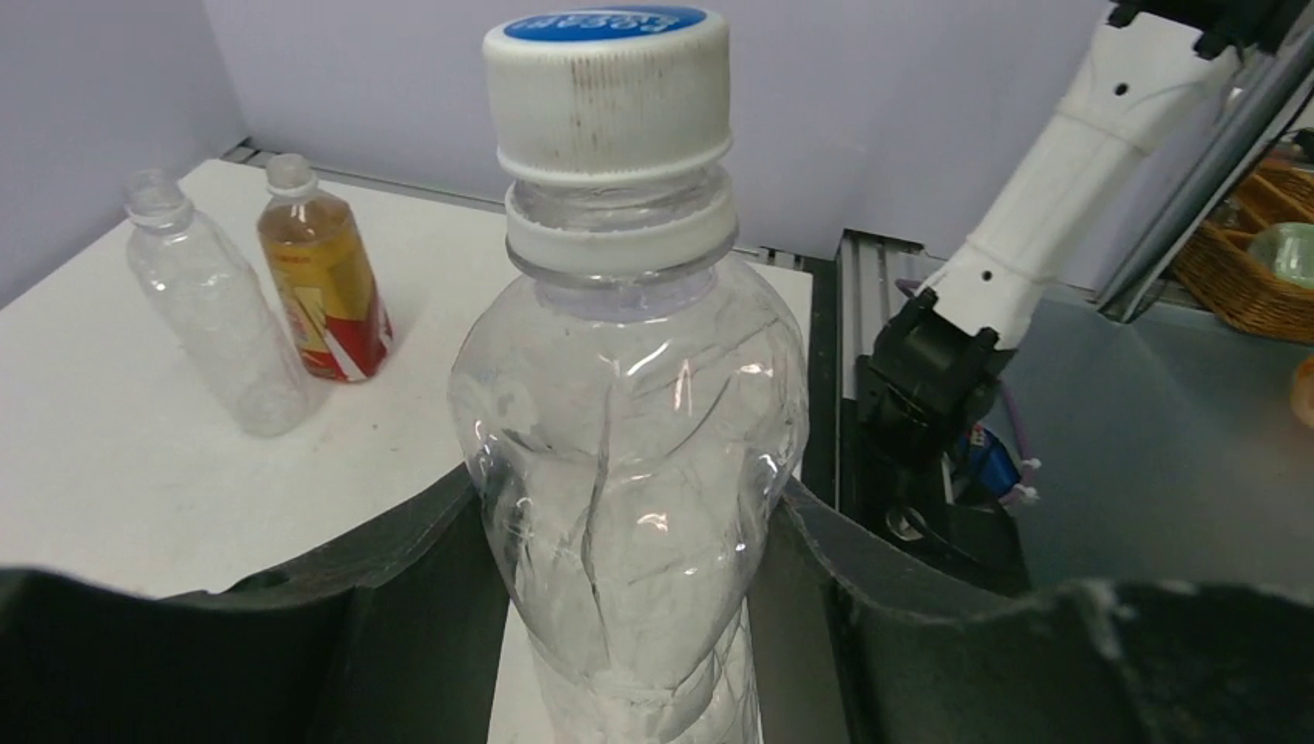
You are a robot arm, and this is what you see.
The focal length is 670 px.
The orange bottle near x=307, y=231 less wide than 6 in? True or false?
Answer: True
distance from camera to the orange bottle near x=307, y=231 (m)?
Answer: 0.46 m
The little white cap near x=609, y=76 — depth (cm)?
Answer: 7 cm
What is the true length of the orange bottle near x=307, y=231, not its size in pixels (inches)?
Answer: 7 in
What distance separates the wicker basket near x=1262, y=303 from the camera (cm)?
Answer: 68 cm
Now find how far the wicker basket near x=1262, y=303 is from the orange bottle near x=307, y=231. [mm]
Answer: 897 mm
